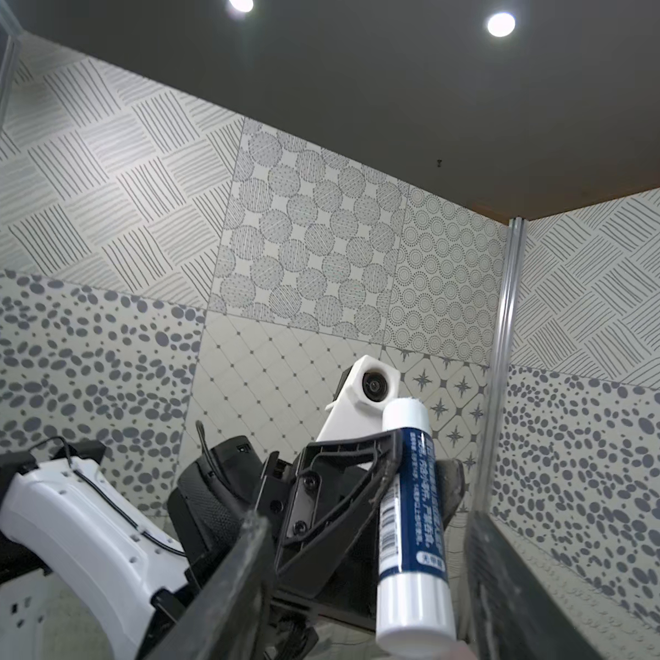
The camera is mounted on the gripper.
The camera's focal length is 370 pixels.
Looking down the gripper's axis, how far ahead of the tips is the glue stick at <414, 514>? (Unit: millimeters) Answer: 29 millimeters
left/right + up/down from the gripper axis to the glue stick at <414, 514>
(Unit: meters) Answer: 0.017 meters right, then 0.031 meters down
